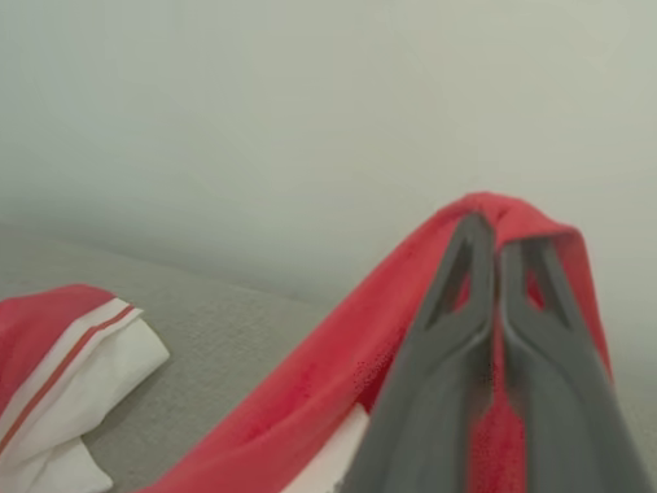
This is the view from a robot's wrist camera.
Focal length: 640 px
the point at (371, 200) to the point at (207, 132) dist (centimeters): 15.0
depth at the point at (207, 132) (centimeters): 56.4
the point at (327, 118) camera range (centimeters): 48.9
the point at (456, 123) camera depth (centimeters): 43.1
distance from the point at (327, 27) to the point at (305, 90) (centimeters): 5.3
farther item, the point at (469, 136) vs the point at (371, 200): point at (371, 200)
